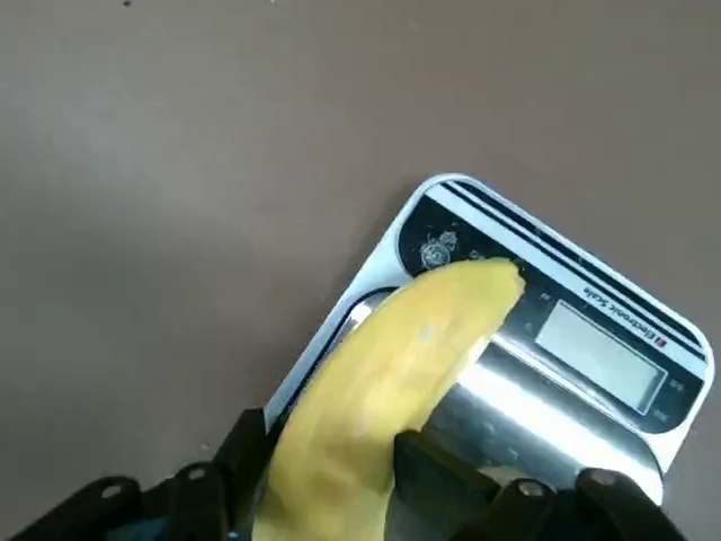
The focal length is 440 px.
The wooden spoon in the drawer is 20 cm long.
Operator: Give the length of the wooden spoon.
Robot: The wooden spoon is 20 cm long.
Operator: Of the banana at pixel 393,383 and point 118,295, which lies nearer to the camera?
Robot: the banana at pixel 393,383
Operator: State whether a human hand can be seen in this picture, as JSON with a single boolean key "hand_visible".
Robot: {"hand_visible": false}
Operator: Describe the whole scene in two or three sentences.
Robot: A yellow banana lies between two black gripper fingers, over an electronic scale with a shiny metal platform. The scale sits at an angle on a plain brownish surface, with its display and buttons to the right of the banana.
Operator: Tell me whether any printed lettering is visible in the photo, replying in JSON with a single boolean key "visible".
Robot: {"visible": true}
